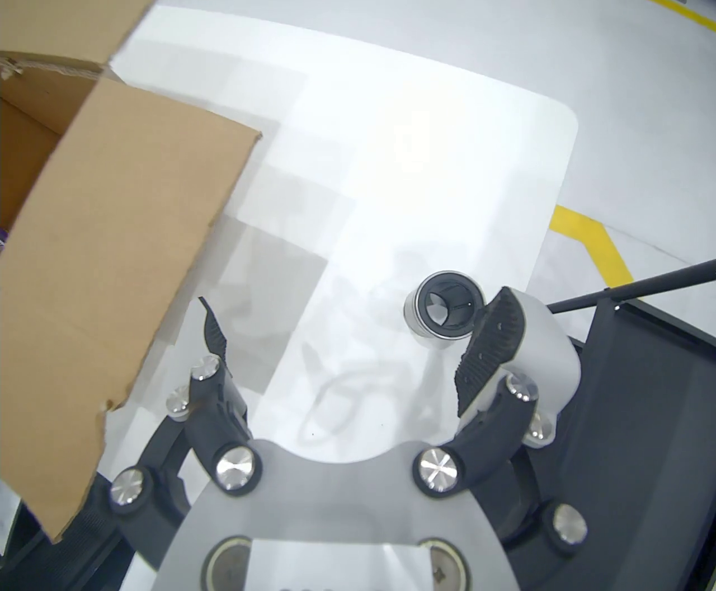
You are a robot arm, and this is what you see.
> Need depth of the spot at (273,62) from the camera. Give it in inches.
Approximately 13.1 inches.
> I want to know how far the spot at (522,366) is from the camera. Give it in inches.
Looks like 2.9 inches.
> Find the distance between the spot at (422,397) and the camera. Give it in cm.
Roughly 25.1 centimeters from the viewpoint.
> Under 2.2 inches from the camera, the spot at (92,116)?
Nope.
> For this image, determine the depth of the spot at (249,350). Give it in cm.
27.3 centimeters, roughly.
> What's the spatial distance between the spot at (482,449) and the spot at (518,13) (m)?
Looks like 1.788 meters.
